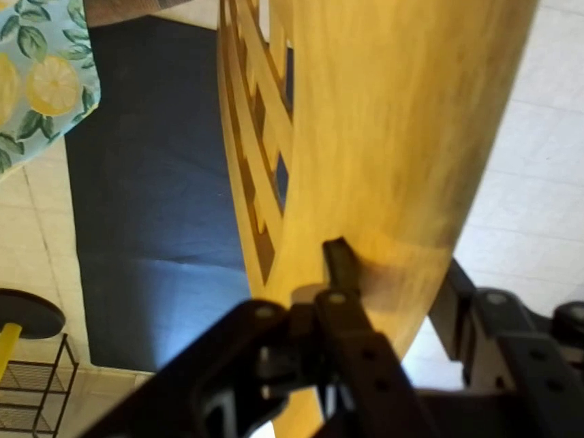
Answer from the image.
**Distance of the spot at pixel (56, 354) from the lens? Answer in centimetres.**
It's about 230.6cm away.

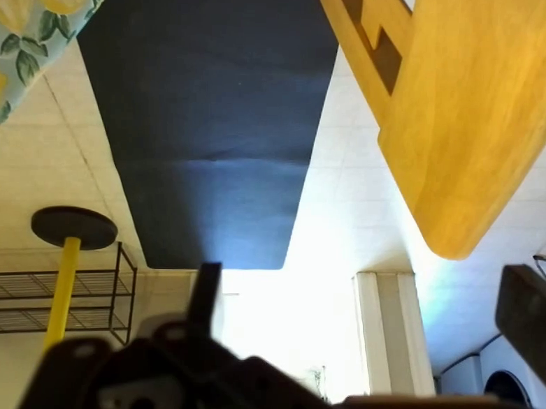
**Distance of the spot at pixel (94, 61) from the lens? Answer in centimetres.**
It's about 145.9cm away.

